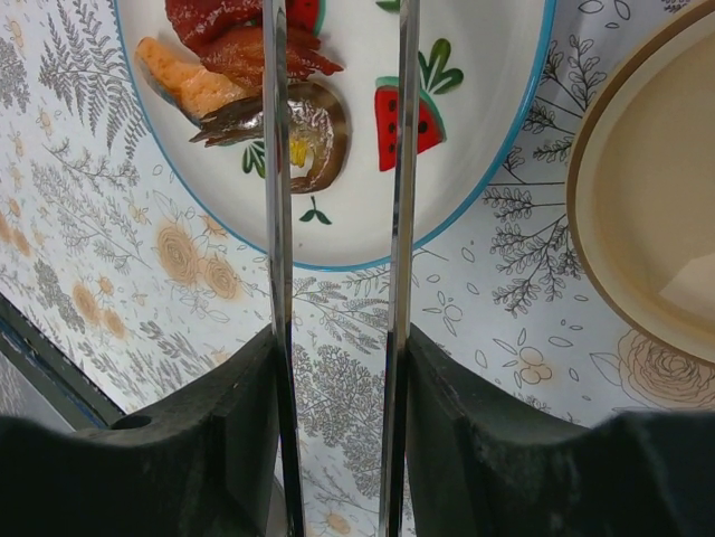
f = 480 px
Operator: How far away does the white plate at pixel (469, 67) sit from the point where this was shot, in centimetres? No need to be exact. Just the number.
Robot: 16
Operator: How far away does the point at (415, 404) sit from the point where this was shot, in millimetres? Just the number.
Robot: 105
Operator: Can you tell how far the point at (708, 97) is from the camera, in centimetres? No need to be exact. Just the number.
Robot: 13
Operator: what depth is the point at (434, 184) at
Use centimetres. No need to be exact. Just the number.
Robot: 19
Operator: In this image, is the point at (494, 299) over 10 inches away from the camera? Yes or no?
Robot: No
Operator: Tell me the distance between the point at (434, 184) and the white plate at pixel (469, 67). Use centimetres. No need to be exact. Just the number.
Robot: 4
